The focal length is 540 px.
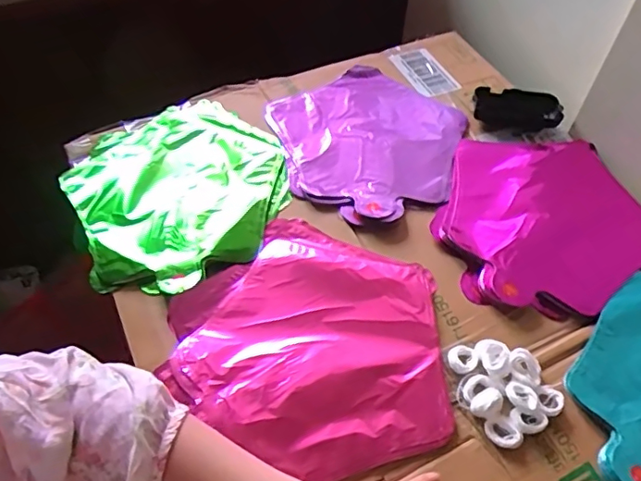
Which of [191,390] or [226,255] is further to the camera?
[226,255]

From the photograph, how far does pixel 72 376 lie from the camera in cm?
37.7

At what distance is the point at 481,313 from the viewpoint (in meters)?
0.538

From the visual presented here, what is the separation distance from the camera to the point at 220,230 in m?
0.569

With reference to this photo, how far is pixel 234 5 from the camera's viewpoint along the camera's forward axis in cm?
113.8

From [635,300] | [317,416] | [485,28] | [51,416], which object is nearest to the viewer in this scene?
[51,416]

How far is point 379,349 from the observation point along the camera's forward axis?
19.49 inches

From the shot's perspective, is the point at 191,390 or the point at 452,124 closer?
the point at 191,390

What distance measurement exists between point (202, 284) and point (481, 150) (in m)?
0.381

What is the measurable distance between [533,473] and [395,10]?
1111 mm

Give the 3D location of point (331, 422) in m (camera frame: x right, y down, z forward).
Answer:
(0.009, 0.153, 0.455)

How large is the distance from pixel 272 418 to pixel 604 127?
526 mm

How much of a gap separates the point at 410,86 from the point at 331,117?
0.471 feet

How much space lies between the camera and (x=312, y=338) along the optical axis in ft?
1.656

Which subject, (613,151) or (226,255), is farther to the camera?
(613,151)

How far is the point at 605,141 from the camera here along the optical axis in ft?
2.188

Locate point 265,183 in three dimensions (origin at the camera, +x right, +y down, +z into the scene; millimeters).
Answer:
(-63, -65, 617)

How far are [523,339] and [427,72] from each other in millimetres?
415

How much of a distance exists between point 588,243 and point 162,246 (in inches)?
17.82

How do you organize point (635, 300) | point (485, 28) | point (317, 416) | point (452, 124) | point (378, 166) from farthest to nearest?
1. point (485, 28)
2. point (452, 124)
3. point (378, 166)
4. point (635, 300)
5. point (317, 416)

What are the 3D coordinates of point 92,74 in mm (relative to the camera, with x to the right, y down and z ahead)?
(-544, -396, 1291)

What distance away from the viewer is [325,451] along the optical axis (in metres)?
0.443

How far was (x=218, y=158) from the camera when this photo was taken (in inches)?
25.17
